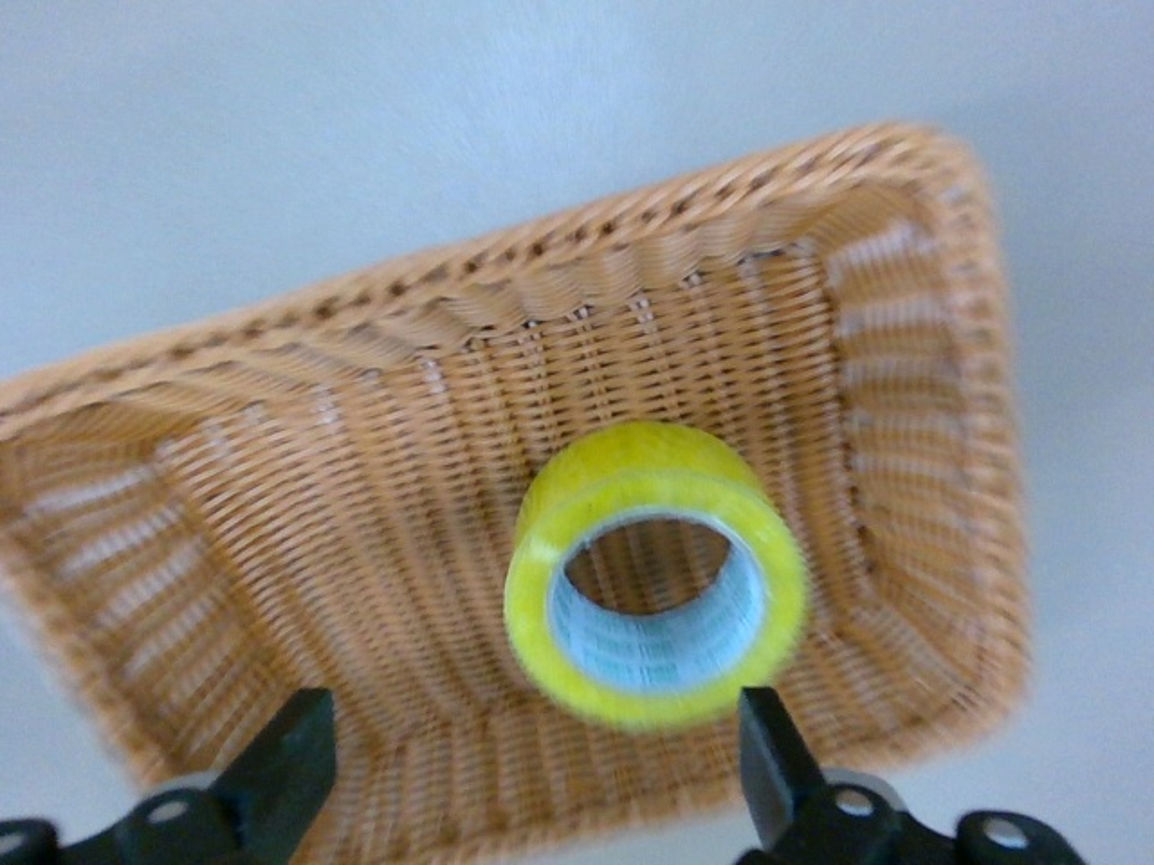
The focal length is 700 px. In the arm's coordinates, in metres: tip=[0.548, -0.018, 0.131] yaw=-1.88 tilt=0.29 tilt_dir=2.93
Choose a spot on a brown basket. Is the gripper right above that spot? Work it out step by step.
Brown basket: pixel (258, 503)
Spot straight below the gripper: (545, 532)
Gap right in the image ~ -0.121 m
Gap up in the image ~ -0.010 m, ignoring height (the point only appears above the landing spot because of the viewpoint)
Image right, in the arm's axes = (cos(yaw), sin(yaw)) = (cos(-1.88), sin(-1.88)) = (-0.304, -0.953)
Image up, in the arm's axes = (-sin(yaw), cos(yaw)) = (0.953, -0.304)
Move = gap right * image right + gap up * image up = -0.121 * (-0.304, -0.953) + (-0.010) * (0.953, -0.304) = (0.027, 0.118) m
Target = tip + move = (0.548, -0.018) + (0.027, 0.118) = (0.575, 0.100) m
Distance to move = sqrt(0.027**2 + 0.118**2) = 0.121 m
Lined up (within 0.02 m)? 0.121 >= 0.02, so no
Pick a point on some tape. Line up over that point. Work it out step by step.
Tape: pixel (662, 671)
Spot straight below the gripper: (545, 532)
Gap right in the image ~ 0.044 m
Gap up in the image ~ -0.071 m
Image right, in the arm's axes = (cos(yaw), sin(yaw)) = (cos(-1.88), sin(-1.88)) = (-0.304, -0.953)
Image up, in the arm's axes = (-sin(yaw), cos(yaw)) = (0.953, -0.304)
Move = gap right * image right + gap up * image up = 0.044 * (-0.304, -0.953) + (-0.071) * (0.953, -0.304) = (-0.081, -0.020) m
Target = tip + move = (0.548, -0.018) + (-0.081, -0.020) = (0.467, -0.038) m
Distance to move = sqrt((-0.081)**2 + (-0.020)**2) = 0.083 m
Lined up already (within 0.02 m)? 0.083 >= 0.02, so no
